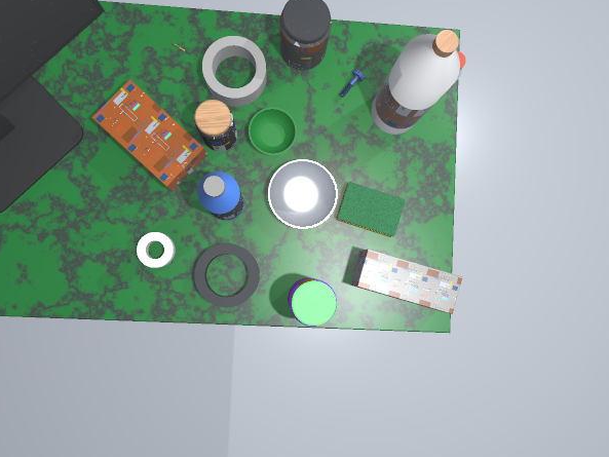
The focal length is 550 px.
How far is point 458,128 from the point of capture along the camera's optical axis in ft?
6.137

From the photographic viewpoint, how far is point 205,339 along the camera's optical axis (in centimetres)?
177.3

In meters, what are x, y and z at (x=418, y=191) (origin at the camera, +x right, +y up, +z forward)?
(0.211, 0.068, 1.008)

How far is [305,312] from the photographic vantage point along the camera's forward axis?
83.1 centimetres

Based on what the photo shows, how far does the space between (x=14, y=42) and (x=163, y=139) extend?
0.250 meters

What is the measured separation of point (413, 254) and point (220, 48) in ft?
1.638

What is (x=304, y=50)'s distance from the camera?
920 millimetres

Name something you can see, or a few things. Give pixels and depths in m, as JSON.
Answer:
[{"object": "jar", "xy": [311, 301], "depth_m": 0.833}, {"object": "bowl", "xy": [272, 130], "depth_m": 0.998}]

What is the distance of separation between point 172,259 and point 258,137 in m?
0.267

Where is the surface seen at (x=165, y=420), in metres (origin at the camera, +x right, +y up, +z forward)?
(-0.444, -0.617, 1.747)

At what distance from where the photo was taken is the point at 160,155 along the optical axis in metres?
0.931

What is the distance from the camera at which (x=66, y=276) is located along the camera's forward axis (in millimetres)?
963

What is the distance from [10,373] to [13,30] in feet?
4.344

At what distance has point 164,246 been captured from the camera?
957 mm

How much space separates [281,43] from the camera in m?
0.953
